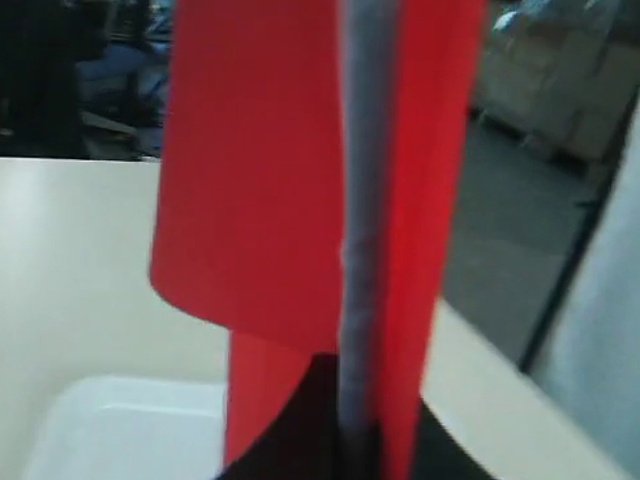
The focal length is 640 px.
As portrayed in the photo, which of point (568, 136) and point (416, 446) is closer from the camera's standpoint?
point (416, 446)

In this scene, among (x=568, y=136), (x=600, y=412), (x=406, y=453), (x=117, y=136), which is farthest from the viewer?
(x=568, y=136)

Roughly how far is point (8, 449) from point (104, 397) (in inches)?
2.50

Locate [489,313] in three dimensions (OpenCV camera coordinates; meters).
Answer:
(0.663, 0.288, 2.496)

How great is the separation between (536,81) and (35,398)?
473.5cm

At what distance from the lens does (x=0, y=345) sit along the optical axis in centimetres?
45.2

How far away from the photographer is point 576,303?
51.05 inches

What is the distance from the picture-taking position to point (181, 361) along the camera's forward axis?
476 millimetres

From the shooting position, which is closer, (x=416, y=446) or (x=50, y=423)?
(x=416, y=446)

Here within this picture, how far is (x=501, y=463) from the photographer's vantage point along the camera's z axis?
44.8 centimetres

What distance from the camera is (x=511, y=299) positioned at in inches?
104.21

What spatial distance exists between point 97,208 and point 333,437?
63.4cm

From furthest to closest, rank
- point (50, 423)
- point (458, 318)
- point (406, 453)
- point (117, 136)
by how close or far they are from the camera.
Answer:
1. point (117, 136)
2. point (458, 318)
3. point (50, 423)
4. point (406, 453)

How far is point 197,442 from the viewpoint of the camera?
1.324 feet

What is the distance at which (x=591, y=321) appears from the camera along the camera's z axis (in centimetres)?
125.1

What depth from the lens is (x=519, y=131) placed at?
4809mm

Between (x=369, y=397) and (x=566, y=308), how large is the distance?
4.393 ft

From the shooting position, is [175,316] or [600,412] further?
[600,412]

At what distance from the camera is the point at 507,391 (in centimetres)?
52.7

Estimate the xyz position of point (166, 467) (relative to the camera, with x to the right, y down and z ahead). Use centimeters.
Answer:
(-9.0, 13.3, 38.1)

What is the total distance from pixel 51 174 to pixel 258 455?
0.715 m

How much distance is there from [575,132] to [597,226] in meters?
3.454

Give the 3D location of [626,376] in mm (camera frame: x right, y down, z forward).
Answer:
(547, 243, 1138)
